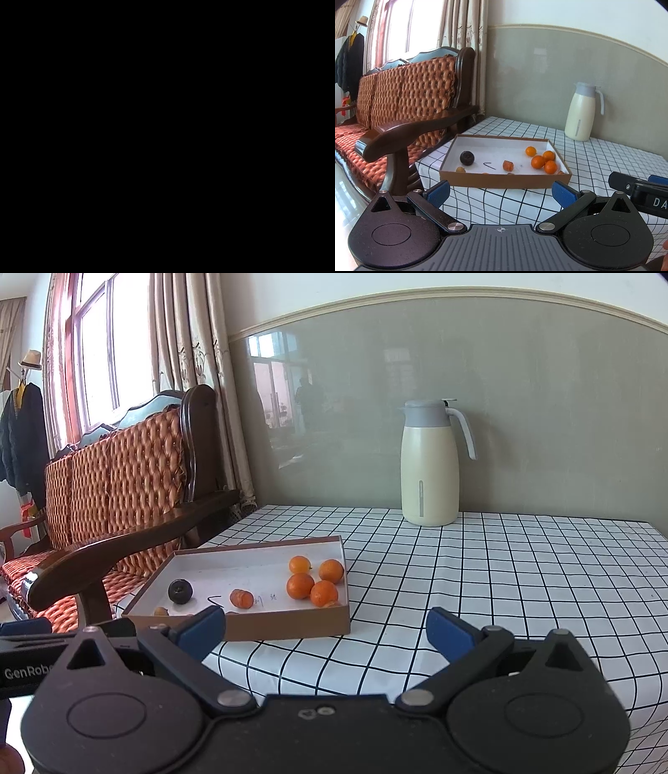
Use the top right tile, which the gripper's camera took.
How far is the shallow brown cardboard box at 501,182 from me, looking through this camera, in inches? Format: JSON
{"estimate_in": 14.4}

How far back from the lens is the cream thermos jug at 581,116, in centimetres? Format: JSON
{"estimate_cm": 63.3}

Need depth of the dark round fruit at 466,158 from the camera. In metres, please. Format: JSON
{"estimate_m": 0.438}

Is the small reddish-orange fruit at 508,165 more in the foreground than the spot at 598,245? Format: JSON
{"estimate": false}

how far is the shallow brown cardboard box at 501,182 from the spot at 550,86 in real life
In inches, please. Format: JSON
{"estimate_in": 24.5}

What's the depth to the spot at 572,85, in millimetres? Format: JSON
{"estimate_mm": 717}

